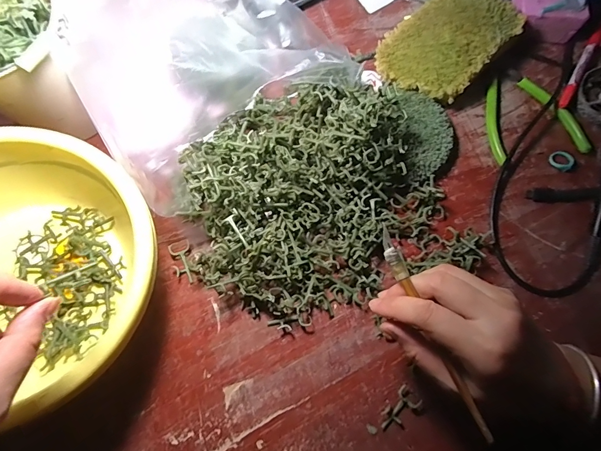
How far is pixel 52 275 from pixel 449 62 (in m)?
0.43

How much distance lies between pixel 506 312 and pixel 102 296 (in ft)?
1.09

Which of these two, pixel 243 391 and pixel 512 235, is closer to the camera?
pixel 243 391

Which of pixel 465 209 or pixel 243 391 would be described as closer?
pixel 243 391

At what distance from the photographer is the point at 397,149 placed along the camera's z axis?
33.8 cm

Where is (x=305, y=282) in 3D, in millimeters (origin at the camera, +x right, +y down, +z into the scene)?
(5, 54, 349)

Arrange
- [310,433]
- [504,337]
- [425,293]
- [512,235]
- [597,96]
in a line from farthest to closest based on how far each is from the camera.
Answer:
[597,96] → [512,235] → [310,433] → [425,293] → [504,337]

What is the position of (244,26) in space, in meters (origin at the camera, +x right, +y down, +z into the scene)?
(-0.057, -0.203, 0.376)

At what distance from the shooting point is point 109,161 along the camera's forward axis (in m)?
0.32

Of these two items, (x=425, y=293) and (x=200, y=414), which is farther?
(x=200, y=414)

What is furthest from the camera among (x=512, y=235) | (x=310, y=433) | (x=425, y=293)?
(x=512, y=235)

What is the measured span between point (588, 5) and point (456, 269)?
353mm

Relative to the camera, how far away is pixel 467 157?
0.39 metres

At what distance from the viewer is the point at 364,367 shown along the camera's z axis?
337 mm

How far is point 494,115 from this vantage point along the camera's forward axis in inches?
15.49

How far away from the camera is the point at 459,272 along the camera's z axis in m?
0.26

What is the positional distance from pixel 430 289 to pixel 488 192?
179mm

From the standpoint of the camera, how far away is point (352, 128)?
1.082 ft

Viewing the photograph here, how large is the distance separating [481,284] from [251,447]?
0.24 m

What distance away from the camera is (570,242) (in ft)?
1.20

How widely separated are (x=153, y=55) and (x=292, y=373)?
35.2cm

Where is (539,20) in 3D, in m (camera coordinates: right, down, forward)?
(0.258, -0.222, 0.399)

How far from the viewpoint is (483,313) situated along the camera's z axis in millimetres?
237
